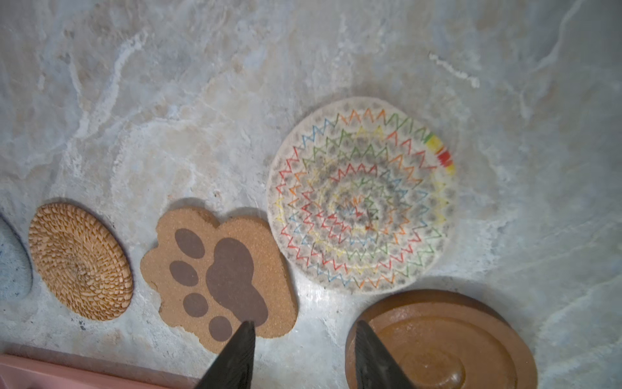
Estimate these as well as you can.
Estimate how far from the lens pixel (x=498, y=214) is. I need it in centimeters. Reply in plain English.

The z-distance from the camera to pixel (x=498, y=214) is 12cm.

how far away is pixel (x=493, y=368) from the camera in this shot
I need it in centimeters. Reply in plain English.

The range from the camera to pixel (x=493, y=368) is 14cm.

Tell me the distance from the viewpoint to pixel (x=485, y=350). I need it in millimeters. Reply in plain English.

The distance from the camera to pixel (x=485, y=350) is 133mm.

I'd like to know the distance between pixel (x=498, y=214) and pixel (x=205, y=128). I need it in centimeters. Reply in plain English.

Pixel (x=498, y=214) and pixel (x=205, y=128) sit about 18cm from each other.

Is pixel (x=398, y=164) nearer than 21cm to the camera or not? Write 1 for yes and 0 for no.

1

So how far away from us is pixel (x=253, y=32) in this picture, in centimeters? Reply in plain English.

Pixel (x=253, y=32) has a depth from the camera of 12cm.

